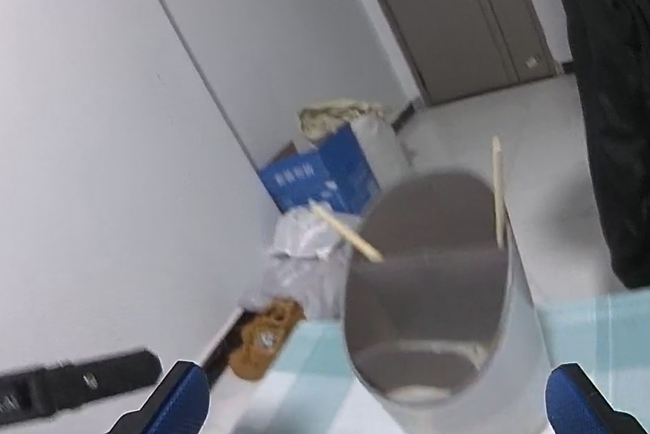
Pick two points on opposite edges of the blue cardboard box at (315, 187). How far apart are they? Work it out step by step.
Actual span ≈ 34.8 cm
Endpoints: (279, 206), (367, 161)
Span in the image = √((367 - 279)² + (206 - 161)²) = 99 px
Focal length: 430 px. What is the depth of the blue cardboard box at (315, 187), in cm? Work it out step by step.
Depth = focal length × actual span / span in the image = 430 × 34.8 / 99 = 151.2 cm
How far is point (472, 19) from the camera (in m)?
2.159
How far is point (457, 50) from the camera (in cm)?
230.9
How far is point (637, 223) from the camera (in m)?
0.393
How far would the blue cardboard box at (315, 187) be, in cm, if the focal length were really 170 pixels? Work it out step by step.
Depth = focal length × actual span / span in the image = 170 × 34.8 / 99 = 59.8 cm
